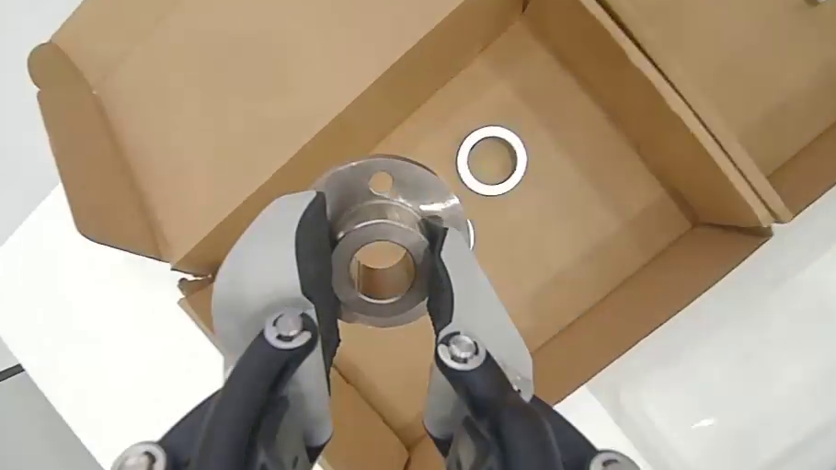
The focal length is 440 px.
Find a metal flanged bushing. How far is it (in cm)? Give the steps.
Position in the image: (379, 202)
Endpoints: (383, 157), (411, 320)
Span in the image = √((411 - 383)² + (320 - 157)²) = 165 px
Actual span ≈ 5.1 cm
Distance from the camera = focal length · actual span / span in the image = 440 · 5.1 / 165 = 13.6 cm
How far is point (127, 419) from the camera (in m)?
0.390
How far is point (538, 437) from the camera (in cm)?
7.3
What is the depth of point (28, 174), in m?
1.206
